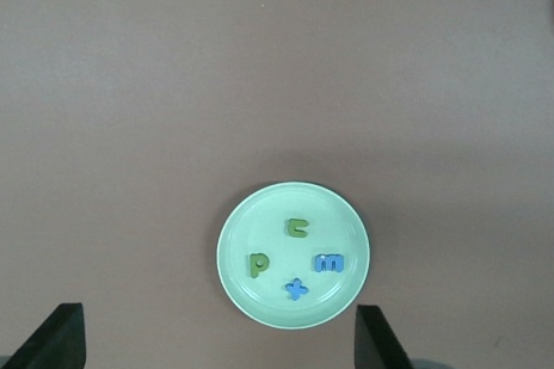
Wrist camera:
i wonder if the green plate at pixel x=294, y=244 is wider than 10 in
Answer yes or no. no
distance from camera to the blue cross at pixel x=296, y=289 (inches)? 24.5 in
